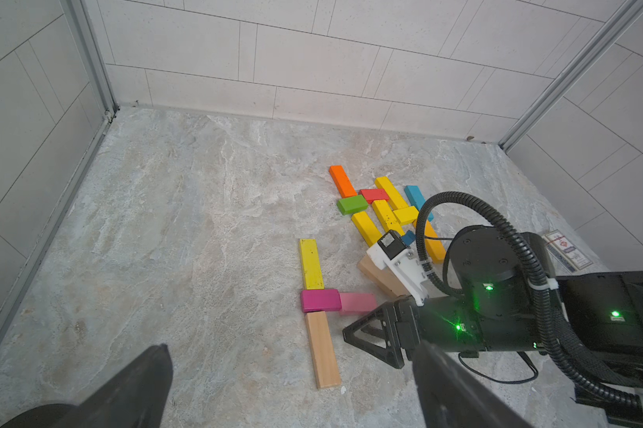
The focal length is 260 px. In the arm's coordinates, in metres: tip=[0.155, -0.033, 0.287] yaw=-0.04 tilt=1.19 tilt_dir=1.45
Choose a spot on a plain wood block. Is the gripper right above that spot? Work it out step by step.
Plain wood block: pixel (316, 321)
Spot straight below the gripper: (246, 418)
Gap right in the picture ≈ 0.085 m
Gap up in the picture ≈ 0.101 m
Picture right, in the arm's axes = (cos(yaw), sin(yaw)) = (cos(-0.04), sin(-0.04)) = (0.999, -0.040)
Picture up, in the arm's axes = (-sin(yaw), cos(yaw)) = (0.040, 0.999)
Move = gap right × picture right + gap up × picture up = 0.085 × (0.999, -0.040) + 0.101 × (0.040, 0.999) = (0.089, 0.097) m
Target = tip + move = (0.155, -0.033) + (0.089, 0.097) = (0.244, 0.064) m
Distance to move = √(0.089² + 0.097²) = 0.132 m
Lined up (within 0.02 m)? 0.132 ≥ 0.02, so no
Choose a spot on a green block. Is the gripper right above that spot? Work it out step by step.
Green block: pixel (352, 204)
Spot straight below the gripper: (246, 418)
Gap right in the picture ≈ 0.171 m
Gap up in the picture ≈ 0.316 m
Picture right, in the arm's axes = (cos(yaw), sin(yaw)) = (cos(-0.04), sin(-0.04)) = (0.999, -0.040)
Picture up, in the arm's axes = (-sin(yaw), cos(yaw)) = (0.040, 0.999)
Move = gap right × picture right + gap up × picture up = 0.171 × (0.999, -0.040) + 0.316 × (0.040, 0.999) = (0.183, 0.309) m
Target = tip + move = (0.155, -0.033) + (0.183, 0.309) = (0.338, 0.276) m
Distance to move = √(0.183² + 0.309²) = 0.359 m
Lined up (within 0.02 m)? 0.359 ≥ 0.02, so no
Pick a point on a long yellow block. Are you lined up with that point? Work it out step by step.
Long yellow block: pixel (308, 246)
Spot straight below the gripper: (246, 418)
Gap right in the picture ≈ 0.078 m
Gap up in the picture ≈ 0.216 m
Picture right, in the arm's axes = (cos(yaw), sin(yaw)) = (cos(-0.04), sin(-0.04)) = (0.999, -0.040)
Picture up, in the arm's axes = (-sin(yaw), cos(yaw)) = (0.040, 0.999)
Move = gap right × picture right + gap up × picture up = 0.078 × (0.999, -0.040) + 0.216 × (0.040, 0.999) = (0.087, 0.213) m
Target = tip + move = (0.155, -0.033) + (0.087, 0.213) = (0.242, 0.180) m
Distance to move = √(0.087² + 0.213²) = 0.230 m
Lined up (within 0.02 m)? 0.230 ≥ 0.02, so no
